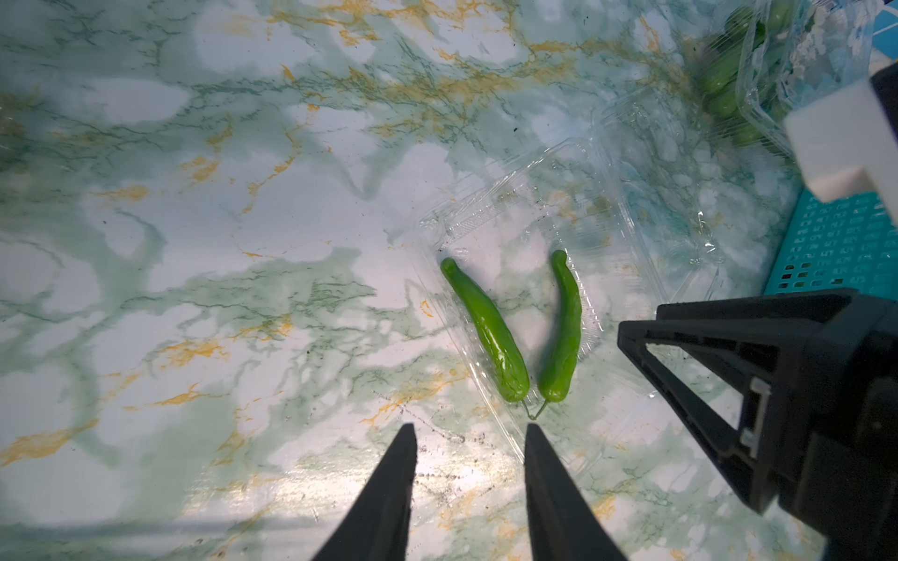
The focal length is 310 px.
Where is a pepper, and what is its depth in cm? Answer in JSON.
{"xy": [512, 380], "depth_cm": 21.1}
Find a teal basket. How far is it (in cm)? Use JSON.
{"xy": [834, 262], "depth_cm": 27.7}
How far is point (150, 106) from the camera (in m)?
0.166
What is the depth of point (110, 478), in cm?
15.7
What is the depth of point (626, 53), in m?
0.274
